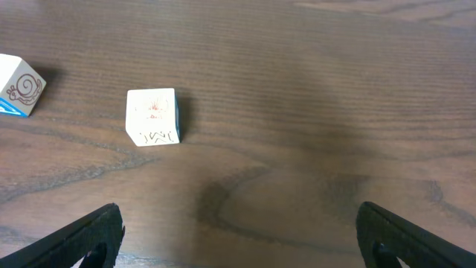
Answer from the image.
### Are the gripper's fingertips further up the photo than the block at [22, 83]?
no

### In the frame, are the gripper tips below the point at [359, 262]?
no

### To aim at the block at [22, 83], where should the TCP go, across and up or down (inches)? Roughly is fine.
left by 6 inches, up by 1 inch

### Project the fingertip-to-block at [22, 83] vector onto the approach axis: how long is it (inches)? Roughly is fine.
3 inches

